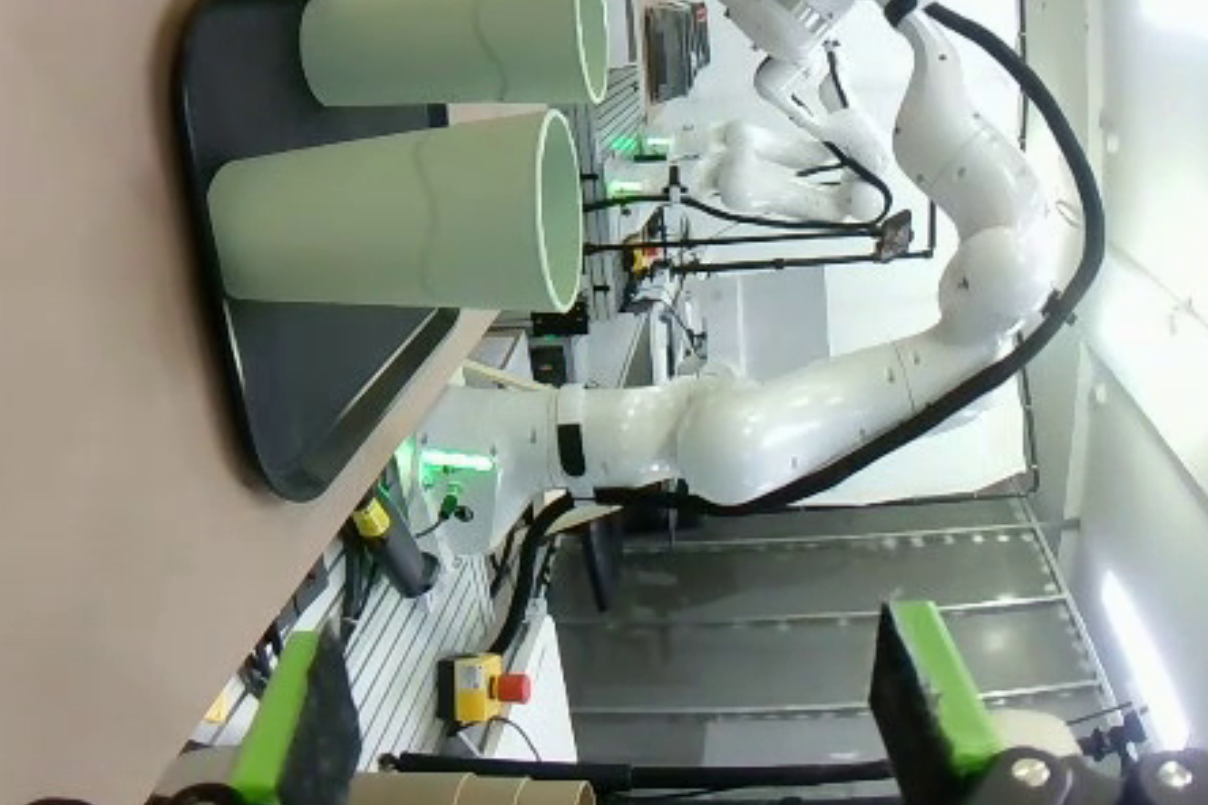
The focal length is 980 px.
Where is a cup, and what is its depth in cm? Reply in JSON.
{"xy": [461, 213], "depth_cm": 37.8}
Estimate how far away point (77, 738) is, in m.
0.295
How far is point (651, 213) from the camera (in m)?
2.902
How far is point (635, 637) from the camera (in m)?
4.384
